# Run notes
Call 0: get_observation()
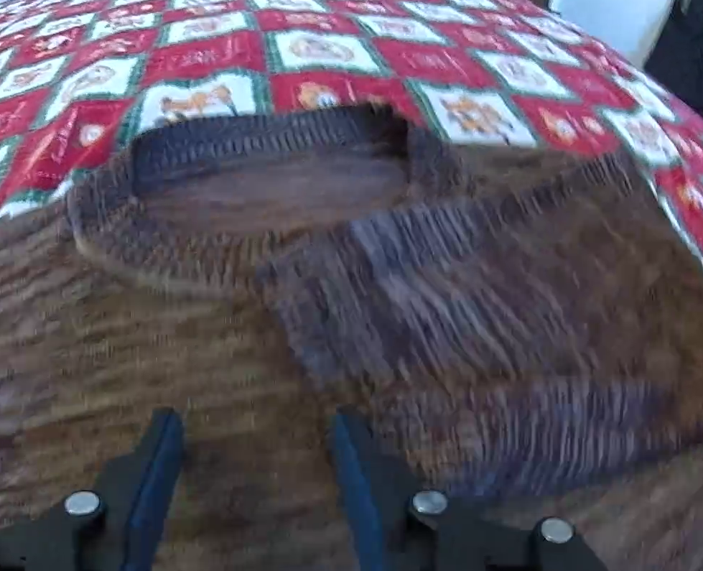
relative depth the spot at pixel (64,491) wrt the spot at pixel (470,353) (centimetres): -4.5
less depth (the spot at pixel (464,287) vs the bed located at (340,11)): spot at pixel (464,287)
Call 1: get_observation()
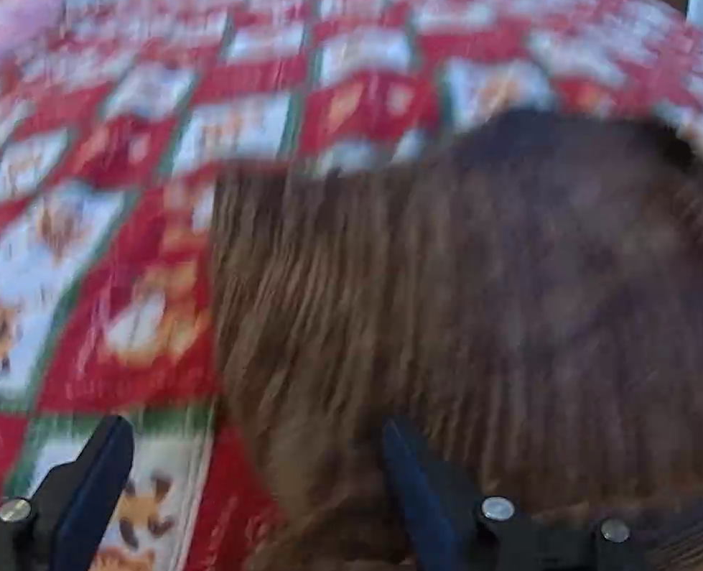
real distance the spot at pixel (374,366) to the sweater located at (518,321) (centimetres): 5.3
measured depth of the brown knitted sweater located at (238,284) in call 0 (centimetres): 15.5
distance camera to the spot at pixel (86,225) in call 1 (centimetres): 21.8
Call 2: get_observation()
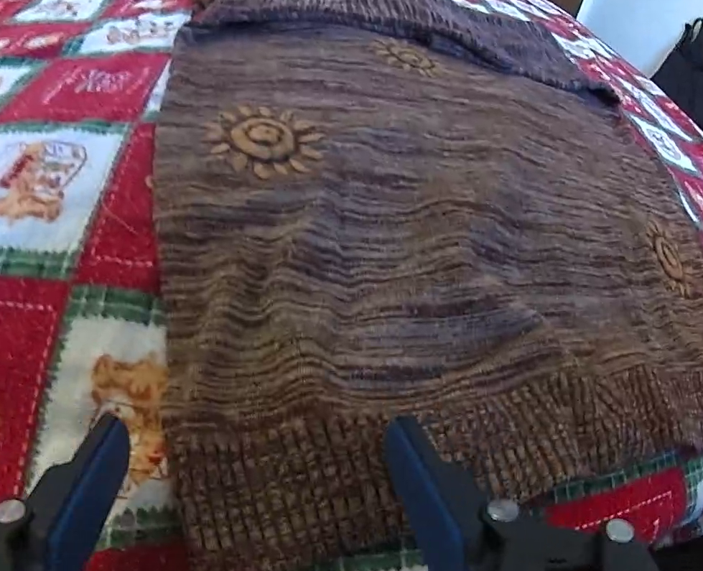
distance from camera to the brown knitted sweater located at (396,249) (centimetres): 17.5
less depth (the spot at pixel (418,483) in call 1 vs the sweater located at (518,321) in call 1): spot at pixel (418,483) in call 1
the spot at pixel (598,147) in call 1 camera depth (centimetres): 21.5
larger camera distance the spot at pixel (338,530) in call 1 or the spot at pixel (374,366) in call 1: spot at pixel (374,366) in call 1
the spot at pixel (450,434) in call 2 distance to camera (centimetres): 13.4
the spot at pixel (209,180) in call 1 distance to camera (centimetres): 23.5
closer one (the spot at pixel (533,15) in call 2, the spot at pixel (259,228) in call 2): spot at pixel (259,228) in call 2
